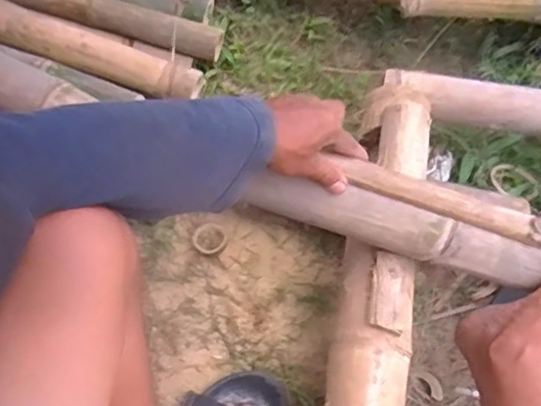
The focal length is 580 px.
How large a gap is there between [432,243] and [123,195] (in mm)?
382

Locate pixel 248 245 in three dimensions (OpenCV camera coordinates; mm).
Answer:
(-37, 68, 892)

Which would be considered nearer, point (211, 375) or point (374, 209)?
point (374, 209)

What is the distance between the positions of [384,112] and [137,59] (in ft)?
1.287

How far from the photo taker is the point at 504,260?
68.9 cm

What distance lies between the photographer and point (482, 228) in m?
0.670

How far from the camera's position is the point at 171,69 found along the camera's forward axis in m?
0.935

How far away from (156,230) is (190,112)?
46.2 cm

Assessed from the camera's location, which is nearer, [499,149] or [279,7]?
[499,149]

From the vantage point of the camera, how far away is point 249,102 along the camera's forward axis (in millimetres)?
535

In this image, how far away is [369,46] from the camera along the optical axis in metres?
1.162

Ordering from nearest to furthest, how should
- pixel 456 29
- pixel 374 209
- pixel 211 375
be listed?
pixel 374 209 → pixel 211 375 → pixel 456 29

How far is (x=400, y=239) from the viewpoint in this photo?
664 mm

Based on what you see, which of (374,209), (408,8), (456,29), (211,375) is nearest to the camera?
(374,209)

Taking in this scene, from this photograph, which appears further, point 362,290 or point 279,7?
point 279,7

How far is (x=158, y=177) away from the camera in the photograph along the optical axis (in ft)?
1.442

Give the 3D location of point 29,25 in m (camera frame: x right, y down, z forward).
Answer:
(-0.390, -0.282, 0.953)

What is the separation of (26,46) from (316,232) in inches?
21.45

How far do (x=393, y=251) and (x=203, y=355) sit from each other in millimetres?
303

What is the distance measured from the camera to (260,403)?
756 mm

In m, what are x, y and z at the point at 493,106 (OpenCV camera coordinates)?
(0.323, -0.136, 0.913)

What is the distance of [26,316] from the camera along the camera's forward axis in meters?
0.363

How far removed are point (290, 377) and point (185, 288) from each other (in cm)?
20.1
